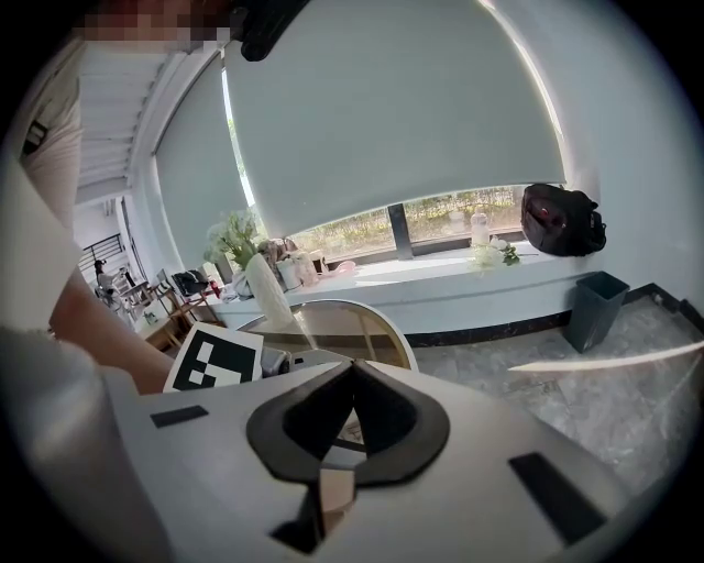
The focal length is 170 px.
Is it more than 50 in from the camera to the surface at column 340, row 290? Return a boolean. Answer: false
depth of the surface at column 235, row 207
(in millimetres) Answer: 1012 mm
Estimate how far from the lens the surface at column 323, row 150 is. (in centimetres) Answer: 70.7 cm
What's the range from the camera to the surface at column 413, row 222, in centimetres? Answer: 91.9 cm
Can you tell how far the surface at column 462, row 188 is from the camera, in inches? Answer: 24.0 in
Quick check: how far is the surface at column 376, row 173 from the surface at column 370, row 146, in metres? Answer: 0.132 m
